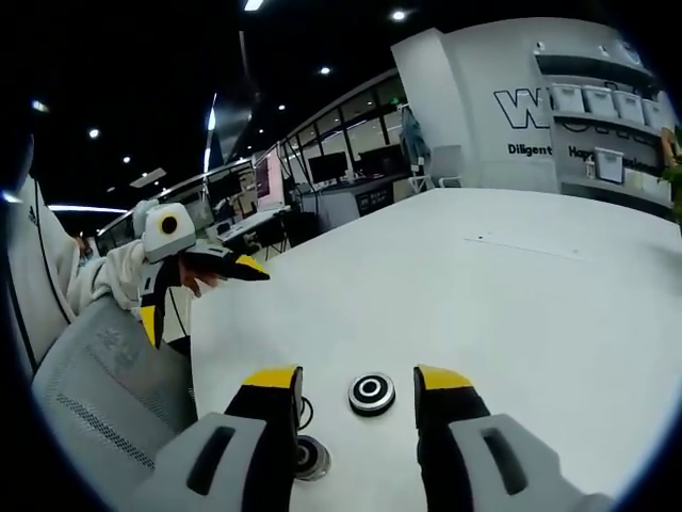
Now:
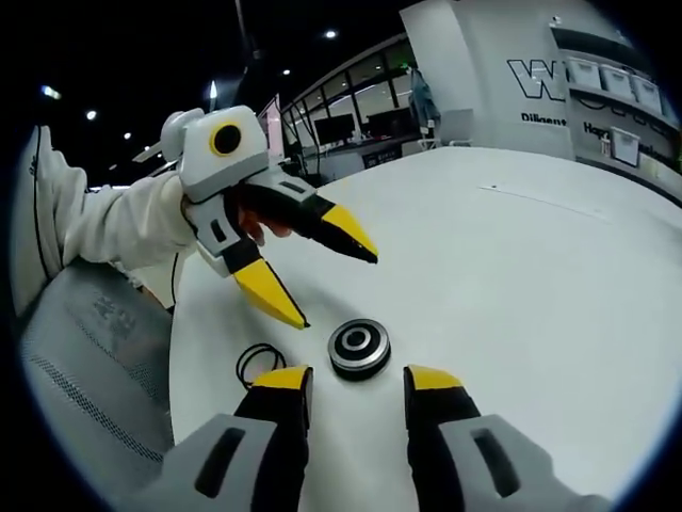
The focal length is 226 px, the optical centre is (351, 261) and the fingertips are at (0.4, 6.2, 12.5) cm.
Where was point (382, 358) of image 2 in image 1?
[389, 401]
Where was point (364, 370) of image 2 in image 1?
[376, 410]
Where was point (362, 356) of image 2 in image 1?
[375, 400]
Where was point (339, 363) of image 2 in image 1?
[356, 404]
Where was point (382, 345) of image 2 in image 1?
[389, 391]
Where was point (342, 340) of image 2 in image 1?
[359, 388]
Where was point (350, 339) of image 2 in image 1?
[365, 387]
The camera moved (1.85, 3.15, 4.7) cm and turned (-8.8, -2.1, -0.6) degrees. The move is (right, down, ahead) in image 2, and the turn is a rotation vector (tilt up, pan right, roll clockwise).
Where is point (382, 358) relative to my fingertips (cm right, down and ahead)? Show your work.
Match in image 1: (389, 401)
Lens distortion: too large to triangulate
Estimated depth ≈ 13.2 cm
Right of the camera ≈ 1.9 cm
Down from the camera ≈ 6.1 cm
From the fingertips = (right, down, depth) - fingertips = (1.9, 6.1, 13.2) - (0.4, 6.2, 12.5) = (1.5, -0.1, 0.7) cm
If I closed now, would that point be between the fingertips? maybe
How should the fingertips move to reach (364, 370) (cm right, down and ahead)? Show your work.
Match in image 1: (376, 410)
Lens distortion: too large to triangulate
Estimated depth ≈ 12.9 cm
Right of the camera ≈ 0.8 cm
Down from the camera ≈ 6.8 cm
From the fingertips = (right, down, depth) - fingertips = (0.8, 6.8, 12.9) - (0.4, 6.2, 12.5) = (0.4, 0.6, 0.4) cm
If I closed now, would that point be between the fingertips? yes
